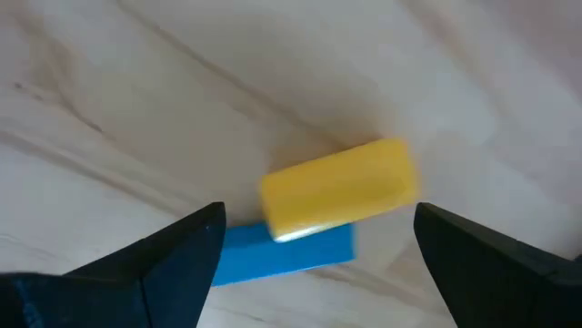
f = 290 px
Calling sorted(objects, key=lambda o: o.y) on pixel coordinates with y pointing down, which is last, the yellow block at pixel x=339, y=189 or the blue bar at pixel x=284, y=251?

the blue bar

If the picture were flipped upside down, would the blue bar at pixel x=284, y=251 be above the yellow block at pixel x=339, y=189?

yes

